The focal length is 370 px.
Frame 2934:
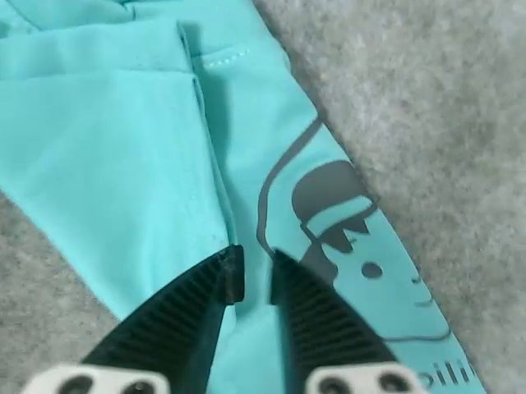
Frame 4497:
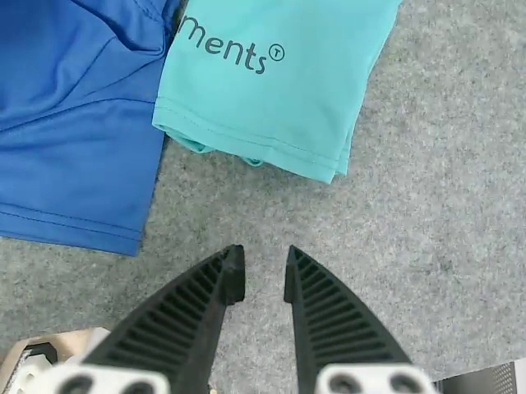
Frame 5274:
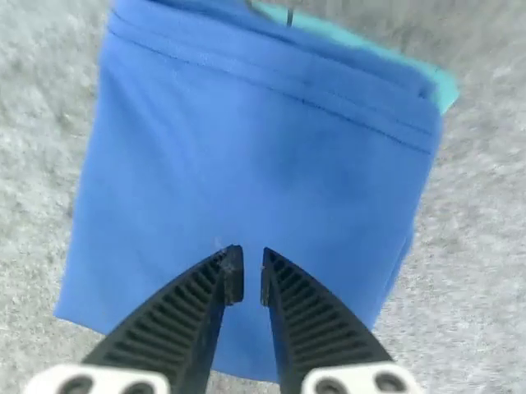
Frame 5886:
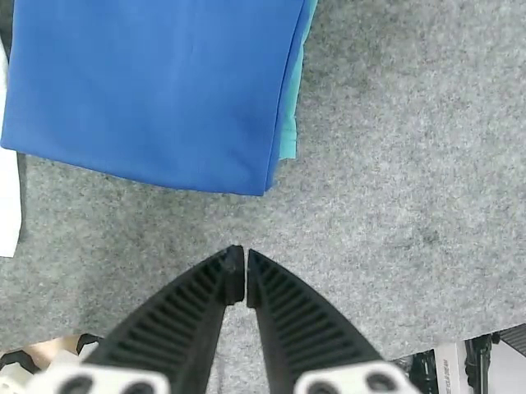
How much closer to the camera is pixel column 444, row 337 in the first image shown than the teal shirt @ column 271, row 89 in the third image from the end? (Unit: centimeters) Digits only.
6.1
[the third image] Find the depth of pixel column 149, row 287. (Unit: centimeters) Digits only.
18.3
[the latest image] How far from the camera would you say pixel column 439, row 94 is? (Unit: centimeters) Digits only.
26.2
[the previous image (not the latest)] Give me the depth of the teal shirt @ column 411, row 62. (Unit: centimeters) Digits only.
18.4
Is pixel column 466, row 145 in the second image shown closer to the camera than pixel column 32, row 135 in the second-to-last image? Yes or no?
no
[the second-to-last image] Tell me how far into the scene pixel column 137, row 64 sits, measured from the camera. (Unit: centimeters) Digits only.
16.5
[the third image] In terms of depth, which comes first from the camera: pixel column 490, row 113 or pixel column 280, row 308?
pixel column 280, row 308
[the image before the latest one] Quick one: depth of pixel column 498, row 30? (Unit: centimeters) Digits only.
18.4
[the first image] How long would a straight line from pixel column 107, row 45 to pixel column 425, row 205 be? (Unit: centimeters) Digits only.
15.1
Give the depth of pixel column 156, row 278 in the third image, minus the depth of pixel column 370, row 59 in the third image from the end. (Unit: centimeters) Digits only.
-8.1
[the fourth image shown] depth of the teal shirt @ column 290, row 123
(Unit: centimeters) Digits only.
24.3
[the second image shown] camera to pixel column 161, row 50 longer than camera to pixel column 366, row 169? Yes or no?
no
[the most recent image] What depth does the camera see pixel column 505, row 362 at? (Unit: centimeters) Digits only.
100.6
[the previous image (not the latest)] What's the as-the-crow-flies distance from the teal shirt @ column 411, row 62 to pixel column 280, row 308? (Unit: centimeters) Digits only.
14.4
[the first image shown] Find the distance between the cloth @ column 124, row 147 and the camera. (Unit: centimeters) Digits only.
14.7
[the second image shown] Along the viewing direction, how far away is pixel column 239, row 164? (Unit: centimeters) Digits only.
26.9
